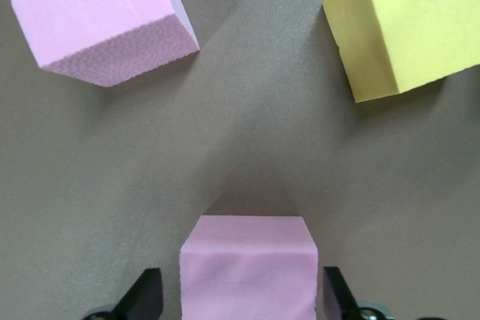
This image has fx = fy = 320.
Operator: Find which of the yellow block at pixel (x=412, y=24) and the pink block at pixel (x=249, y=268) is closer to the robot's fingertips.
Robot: Between the yellow block at pixel (x=412, y=24) and the pink block at pixel (x=249, y=268), my fingertips are closest to the pink block.
